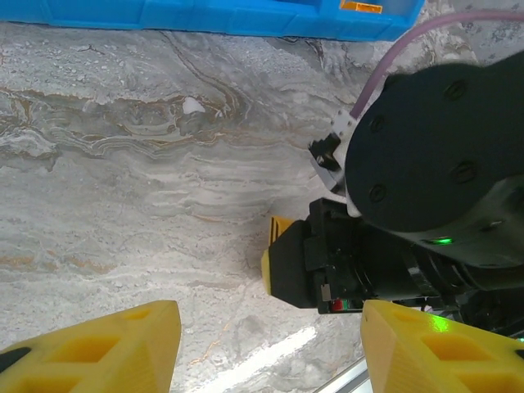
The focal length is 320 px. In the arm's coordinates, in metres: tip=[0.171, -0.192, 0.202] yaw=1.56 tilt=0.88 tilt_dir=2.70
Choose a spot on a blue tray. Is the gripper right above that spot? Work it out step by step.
Blue tray: pixel (270, 18)
Going straight down, the gripper lands at: (163, 310)
Error right in the picture ≈ 0.068 m
Error up in the picture ≈ 0.280 m
Picture right, in the arm's axes = (cos(yaw), sin(yaw)) = (cos(1.56), sin(1.56)) = (0.011, 1.000)
Picture up, in the arm's axes = (-sin(yaw), cos(yaw)) = (-1.000, 0.011)
Move = error right * picture right + error up * picture up = 0.068 * (0.011, 1.000) + 0.280 * (-1.000, 0.011) = (-0.279, 0.071) m
Target = tip + move = (0.171, -0.192) + (-0.279, 0.071) = (-0.108, -0.121) m
Length of the move = sqrt((-0.279)^2 + 0.071^2) = 0.288 m
Lined up (within 0.02 m)? 0.288 >= 0.02, so no
